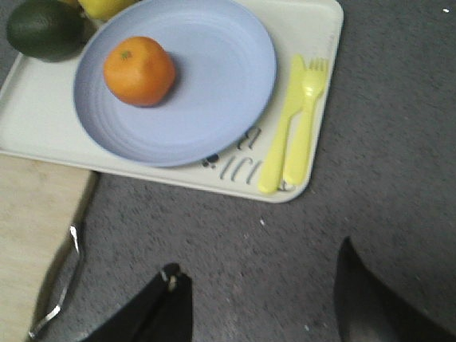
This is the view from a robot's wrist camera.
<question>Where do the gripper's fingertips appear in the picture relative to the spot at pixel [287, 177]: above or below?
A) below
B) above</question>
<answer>A) below</answer>
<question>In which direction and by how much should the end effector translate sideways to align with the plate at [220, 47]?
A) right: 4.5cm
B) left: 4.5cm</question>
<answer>B) left: 4.5cm</answer>
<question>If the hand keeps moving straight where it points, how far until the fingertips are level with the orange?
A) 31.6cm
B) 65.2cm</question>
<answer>A) 31.6cm</answer>
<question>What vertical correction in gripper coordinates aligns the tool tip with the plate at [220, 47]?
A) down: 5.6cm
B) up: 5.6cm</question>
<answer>B) up: 5.6cm</answer>
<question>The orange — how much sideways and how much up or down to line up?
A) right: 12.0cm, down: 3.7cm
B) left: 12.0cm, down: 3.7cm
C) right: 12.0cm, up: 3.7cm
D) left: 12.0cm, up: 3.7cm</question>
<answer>D) left: 12.0cm, up: 3.7cm</answer>
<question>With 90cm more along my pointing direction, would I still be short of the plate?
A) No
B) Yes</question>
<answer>A) No</answer>
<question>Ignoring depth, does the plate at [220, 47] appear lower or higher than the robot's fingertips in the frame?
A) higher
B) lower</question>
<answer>A) higher</answer>
